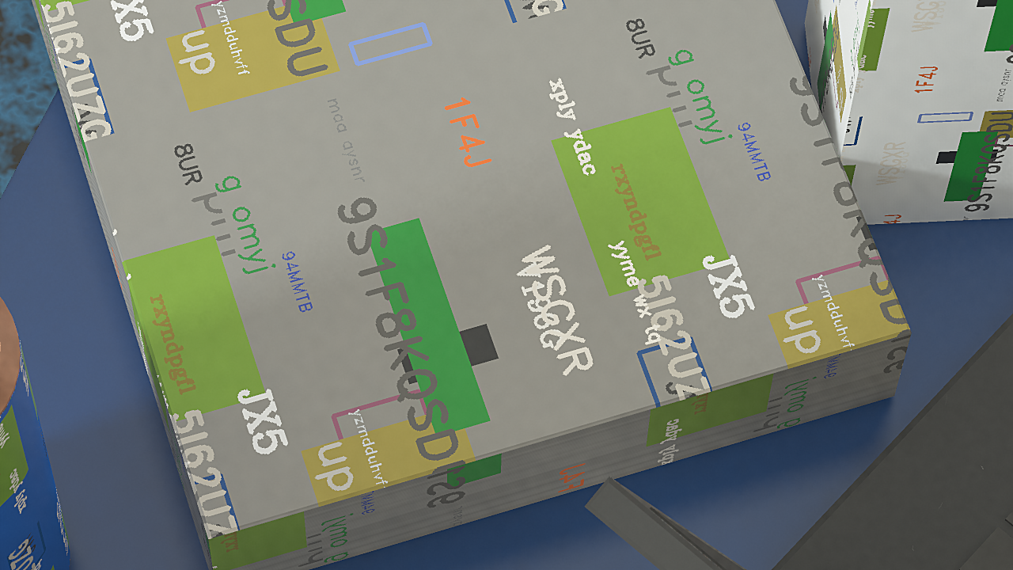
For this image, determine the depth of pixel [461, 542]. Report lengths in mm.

Pixel [461, 542] appears at a camera distance of 966mm.

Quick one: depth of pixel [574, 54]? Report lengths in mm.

The scene depth at pixel [574, 54] is 982mm.

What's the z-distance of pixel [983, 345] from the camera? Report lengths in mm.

From where the picture was taken, pixel [983, 345] is about 982mm away.

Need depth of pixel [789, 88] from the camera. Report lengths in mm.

From the lens, pixel [789, 88] is about 979mm away.

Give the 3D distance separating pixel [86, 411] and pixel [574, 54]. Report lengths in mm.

The real-world distance between pixel [86, 411] and pixel [574, 54] is approximately 161mm.

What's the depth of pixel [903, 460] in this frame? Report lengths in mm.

From the look of it, pixel [903, 460] is 965mm from the camera.

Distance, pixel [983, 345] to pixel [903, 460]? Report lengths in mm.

The Euclidean distance from pixel [983, 345] to pixel [903, 460] measures 41mm.

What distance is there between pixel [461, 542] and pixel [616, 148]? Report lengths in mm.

Taking depth into account, pixel [461, 542] and pixel [616, 148] are 111mm apart.

